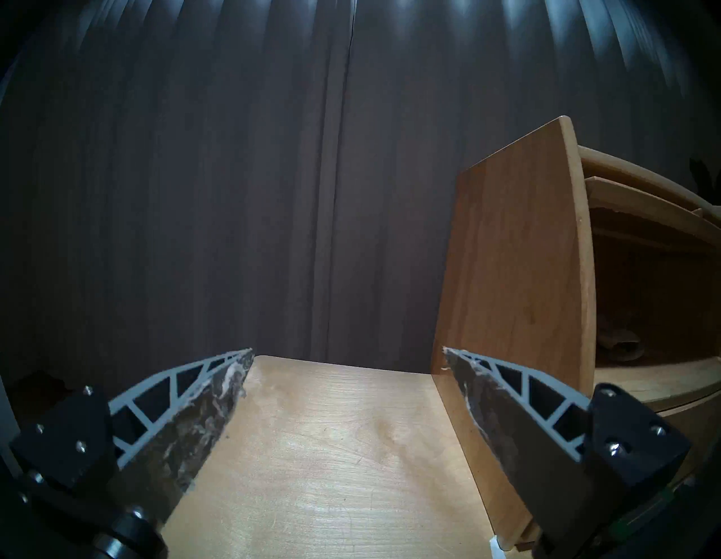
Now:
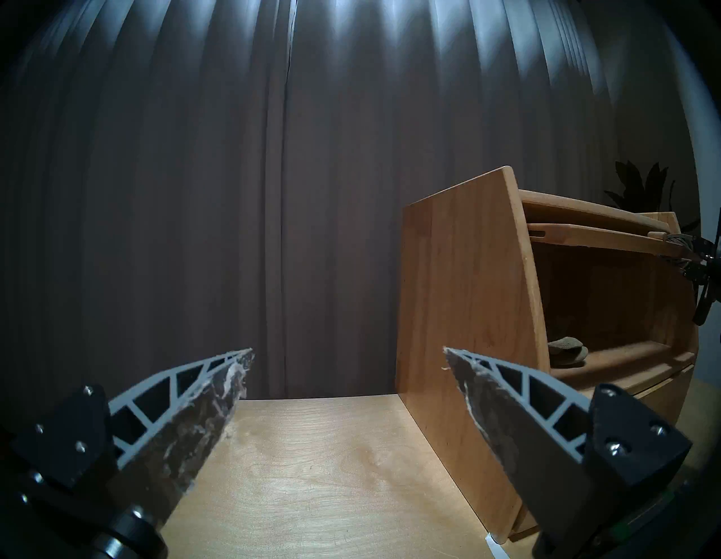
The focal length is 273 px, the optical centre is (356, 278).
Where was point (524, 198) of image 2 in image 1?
[584, 155]
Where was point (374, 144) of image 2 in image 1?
[437, 115]
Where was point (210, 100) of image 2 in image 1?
[272, 70]
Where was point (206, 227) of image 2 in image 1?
[264, 194]
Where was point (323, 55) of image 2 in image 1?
[387, 24]
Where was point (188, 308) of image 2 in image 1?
[243, 270]
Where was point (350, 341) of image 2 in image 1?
[394, 319]
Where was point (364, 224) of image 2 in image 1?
[421, 199]
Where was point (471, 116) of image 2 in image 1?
[545, 90]
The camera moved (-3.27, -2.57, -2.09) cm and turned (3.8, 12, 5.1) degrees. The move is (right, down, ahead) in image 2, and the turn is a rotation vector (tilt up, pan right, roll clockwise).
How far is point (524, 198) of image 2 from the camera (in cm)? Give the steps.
Same point in image 1: (584, 155)
Lens distortion: too large to triangulate
Depth by eye ≈ 27.7 cm
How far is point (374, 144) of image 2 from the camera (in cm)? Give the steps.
Same point in image 1: (437, 115)
Lens distortion: too large to triangulate
Depth by eye ≈ 107.1 cm
